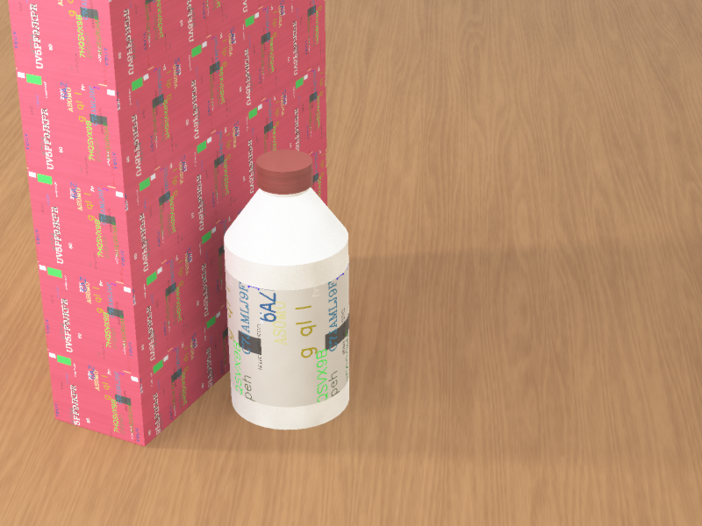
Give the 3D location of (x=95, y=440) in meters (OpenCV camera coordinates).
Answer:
(-0.141, 0.098, 0.830)

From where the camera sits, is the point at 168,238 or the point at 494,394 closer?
the point at 168,238

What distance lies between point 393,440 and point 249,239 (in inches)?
5.43

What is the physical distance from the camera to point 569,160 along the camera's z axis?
116.9 cm

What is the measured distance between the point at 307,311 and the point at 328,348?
30mm

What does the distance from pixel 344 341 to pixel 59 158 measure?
0.188 meters

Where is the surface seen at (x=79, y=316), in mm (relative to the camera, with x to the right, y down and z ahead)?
(-145, 29, 805)

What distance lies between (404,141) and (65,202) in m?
0.474

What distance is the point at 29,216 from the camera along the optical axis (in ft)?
3.558

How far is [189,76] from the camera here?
78.5cm

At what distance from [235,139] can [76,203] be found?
0.111 metres

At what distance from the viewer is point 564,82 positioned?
1.320m

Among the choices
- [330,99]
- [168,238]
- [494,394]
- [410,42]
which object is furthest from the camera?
[410,42]

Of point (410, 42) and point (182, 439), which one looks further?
point (410, 42)

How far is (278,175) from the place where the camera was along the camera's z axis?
2.587ft

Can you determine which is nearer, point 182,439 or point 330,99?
point 182,439

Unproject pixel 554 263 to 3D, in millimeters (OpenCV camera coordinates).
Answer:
(137, 0, 1016)

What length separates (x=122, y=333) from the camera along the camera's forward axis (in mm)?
795

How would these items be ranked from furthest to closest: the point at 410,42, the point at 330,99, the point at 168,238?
the point at 410,42
the point at 330,99
the point at 168,238

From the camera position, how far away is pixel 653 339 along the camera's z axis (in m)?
0.925

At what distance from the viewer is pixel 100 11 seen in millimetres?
712

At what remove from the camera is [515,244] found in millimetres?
1042

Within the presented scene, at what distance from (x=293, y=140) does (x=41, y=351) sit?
20.0cm
